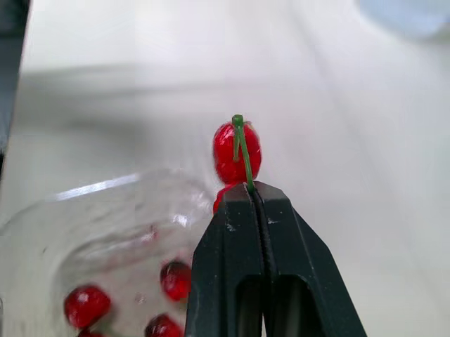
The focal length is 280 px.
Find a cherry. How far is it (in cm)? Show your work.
Position in the image: (86, 305)
Edges: (73, 289), (96, 320)
Apparent size = √((96 - 73)² + (320 - 289)²) = 39 px
Real size ≈ 3.0 cm
Depth = focal length × real size / apparent size = 280 × 3.0 / 39 = 21.5 cm
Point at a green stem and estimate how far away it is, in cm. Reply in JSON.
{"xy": [238, 119], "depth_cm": 10.0}
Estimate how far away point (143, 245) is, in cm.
24.3
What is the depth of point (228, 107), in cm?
32.3
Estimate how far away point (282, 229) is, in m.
0.066
